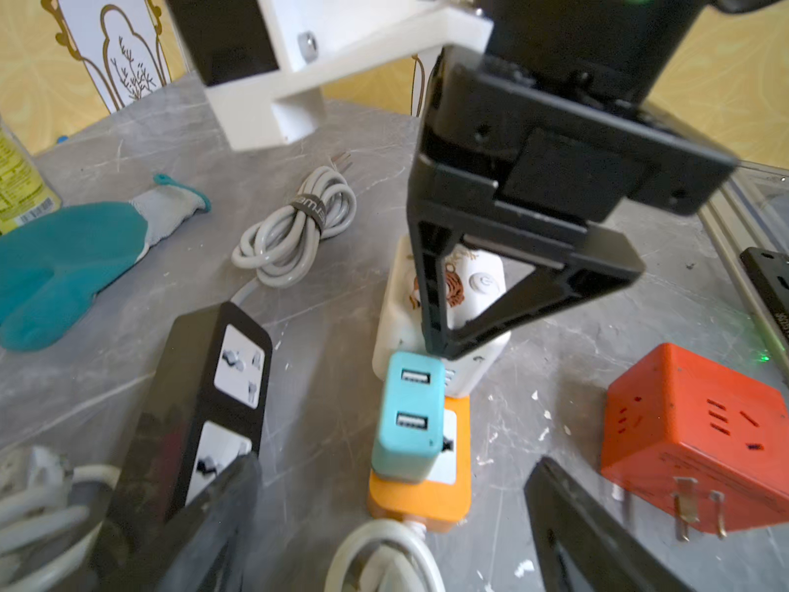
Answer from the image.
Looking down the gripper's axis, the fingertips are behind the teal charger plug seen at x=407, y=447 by 0.9 inches.
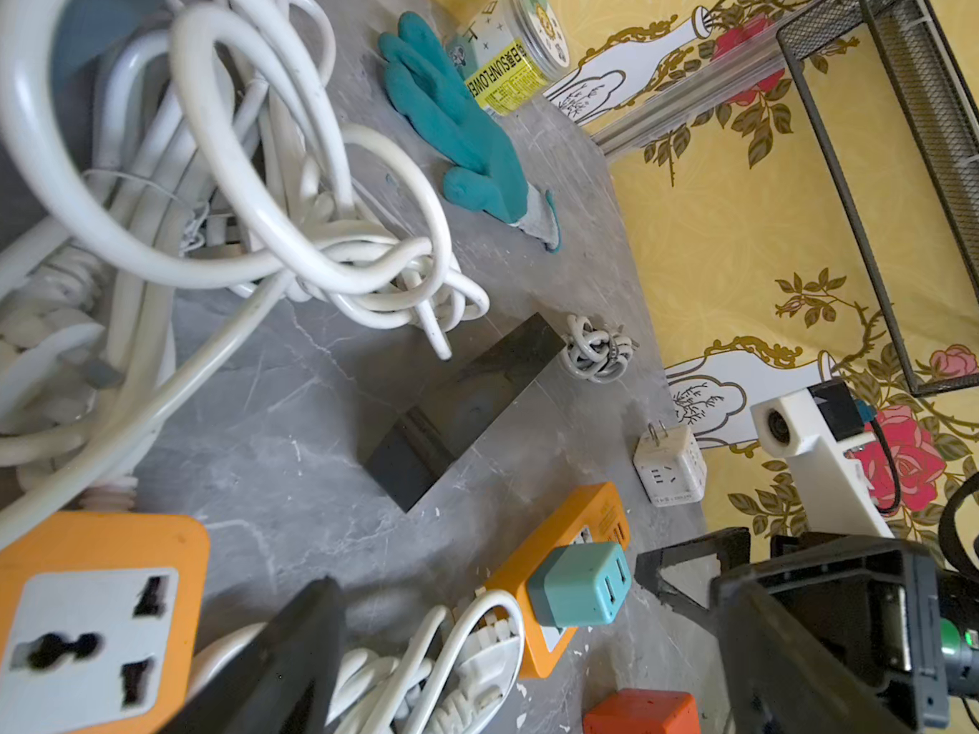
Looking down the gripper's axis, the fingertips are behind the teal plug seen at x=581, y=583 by 4.2 inches.
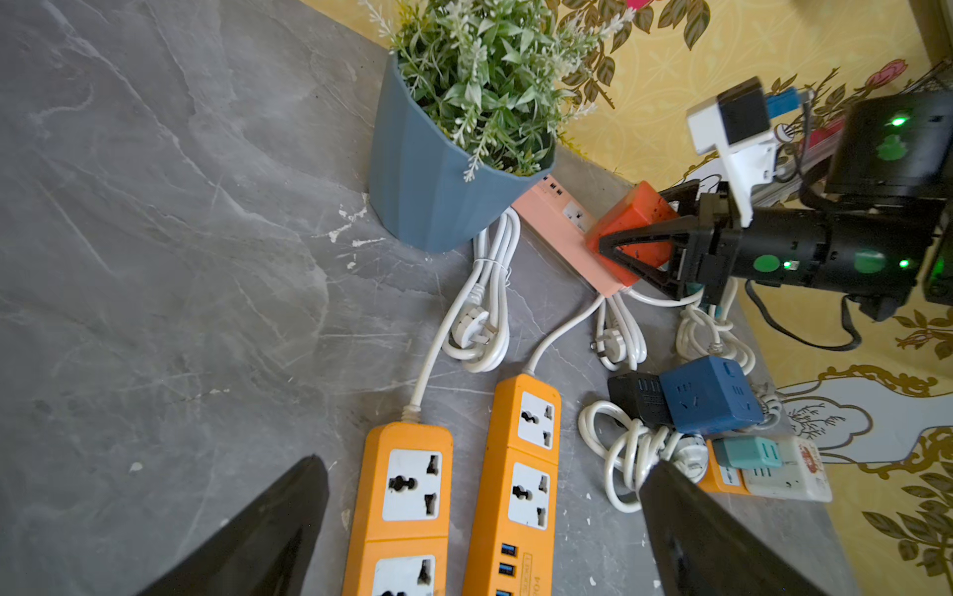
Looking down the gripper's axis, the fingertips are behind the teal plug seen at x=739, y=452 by 7.0 inches.
